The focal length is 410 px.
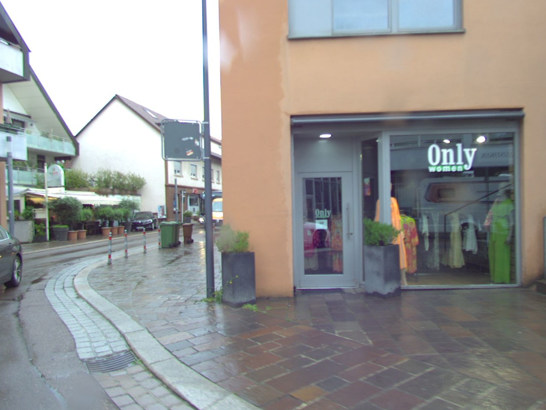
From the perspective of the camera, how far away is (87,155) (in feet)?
116

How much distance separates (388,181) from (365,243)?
1.04 meters

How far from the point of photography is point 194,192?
1522 inches

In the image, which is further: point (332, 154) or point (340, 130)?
point (332, 154)

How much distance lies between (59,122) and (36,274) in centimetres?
2686

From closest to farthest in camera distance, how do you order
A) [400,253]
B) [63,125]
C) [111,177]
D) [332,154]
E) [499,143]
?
[400,253] → [332,154] → [499,143] → [111,177] → [63,125]

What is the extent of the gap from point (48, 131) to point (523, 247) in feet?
119

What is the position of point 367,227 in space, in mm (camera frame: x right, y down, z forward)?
(1525, 355, 6536)

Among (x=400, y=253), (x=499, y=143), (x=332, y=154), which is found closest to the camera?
(x=400, y=253)

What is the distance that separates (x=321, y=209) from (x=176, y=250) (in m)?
11.2

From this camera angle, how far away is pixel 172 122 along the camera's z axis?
665cm

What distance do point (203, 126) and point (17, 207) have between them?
24.8m

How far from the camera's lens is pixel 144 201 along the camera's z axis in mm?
34003

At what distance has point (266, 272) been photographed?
21.5 ft

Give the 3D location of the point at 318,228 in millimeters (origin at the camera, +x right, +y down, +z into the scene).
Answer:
(810, 412, 7328)

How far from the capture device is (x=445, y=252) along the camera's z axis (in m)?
8.53

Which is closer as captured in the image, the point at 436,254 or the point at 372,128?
the point at 372,128

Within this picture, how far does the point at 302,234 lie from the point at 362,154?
1.73 meters

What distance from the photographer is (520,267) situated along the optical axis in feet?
21.8

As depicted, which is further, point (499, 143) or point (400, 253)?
point (499, 143)

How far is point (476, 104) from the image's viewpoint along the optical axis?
656cm

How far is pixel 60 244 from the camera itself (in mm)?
20495

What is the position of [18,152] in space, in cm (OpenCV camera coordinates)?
(-1089, -216, 1714)
